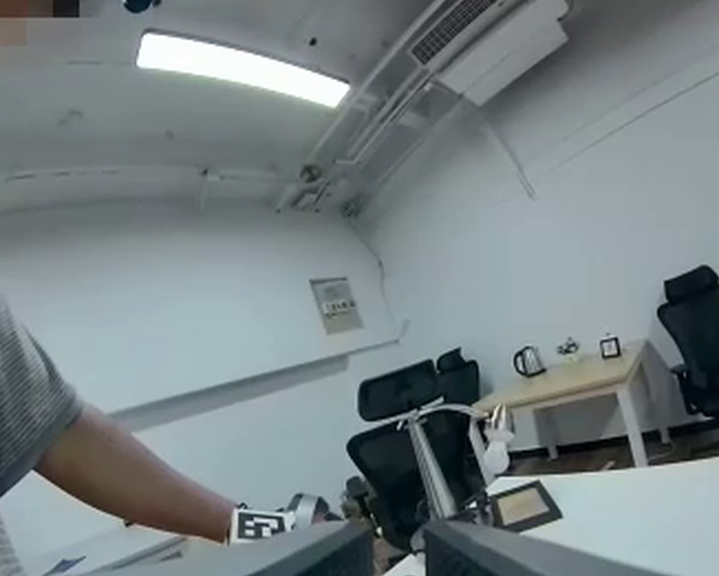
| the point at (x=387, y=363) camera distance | 327 cm |
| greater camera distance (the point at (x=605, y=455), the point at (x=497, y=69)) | the point at (x=497, y=69) |
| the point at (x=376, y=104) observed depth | 262 cm |
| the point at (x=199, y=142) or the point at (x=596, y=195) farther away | the point at (x=199, y=142) |
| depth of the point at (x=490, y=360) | 264 cm |
